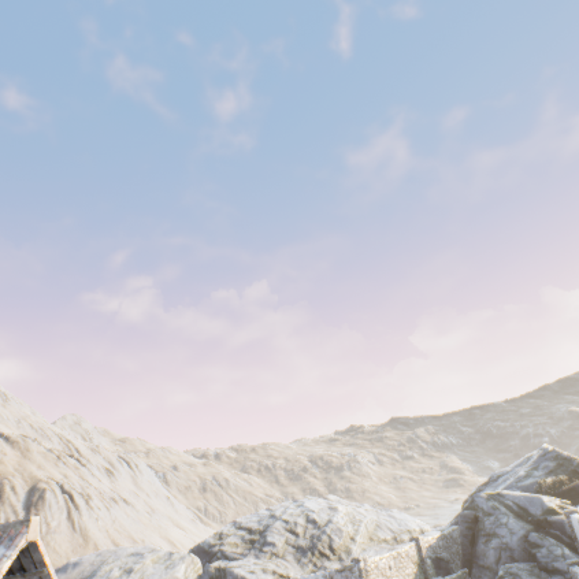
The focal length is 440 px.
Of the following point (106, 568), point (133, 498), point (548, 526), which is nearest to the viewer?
point (548, 526)

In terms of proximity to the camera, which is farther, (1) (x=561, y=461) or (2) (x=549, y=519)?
(1) (x=561, y=461)

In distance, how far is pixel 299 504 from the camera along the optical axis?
37195mm

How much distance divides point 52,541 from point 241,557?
27.3 meters

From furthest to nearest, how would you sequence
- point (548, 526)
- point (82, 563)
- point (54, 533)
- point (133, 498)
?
point (133, 498) → point (54, 533) → point (82, 563) → point (548, 526)

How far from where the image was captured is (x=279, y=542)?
30.7 meters

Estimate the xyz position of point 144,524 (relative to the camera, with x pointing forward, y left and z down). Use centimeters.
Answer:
(6147, 1800, 2963)

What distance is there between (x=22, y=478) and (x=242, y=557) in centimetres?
3753

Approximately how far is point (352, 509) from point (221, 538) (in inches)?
417

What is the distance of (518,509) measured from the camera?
26926mm

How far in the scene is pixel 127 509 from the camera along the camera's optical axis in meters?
62.2

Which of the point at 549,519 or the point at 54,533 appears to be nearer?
the point at 549,519

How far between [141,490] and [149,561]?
60.8 metres

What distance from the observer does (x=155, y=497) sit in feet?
279

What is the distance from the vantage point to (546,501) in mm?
26436

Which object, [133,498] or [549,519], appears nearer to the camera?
[549,519]

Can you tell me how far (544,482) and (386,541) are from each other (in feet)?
39.0

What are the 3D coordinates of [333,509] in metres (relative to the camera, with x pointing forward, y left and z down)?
(35.09, -3.65, 16.52)

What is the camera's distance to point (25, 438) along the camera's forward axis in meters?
64.7

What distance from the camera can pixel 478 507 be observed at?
28.5m

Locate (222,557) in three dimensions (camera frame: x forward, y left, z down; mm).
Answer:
(30406, 3989, 16878)

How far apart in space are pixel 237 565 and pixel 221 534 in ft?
24.1

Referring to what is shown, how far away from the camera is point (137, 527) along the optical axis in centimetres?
5875
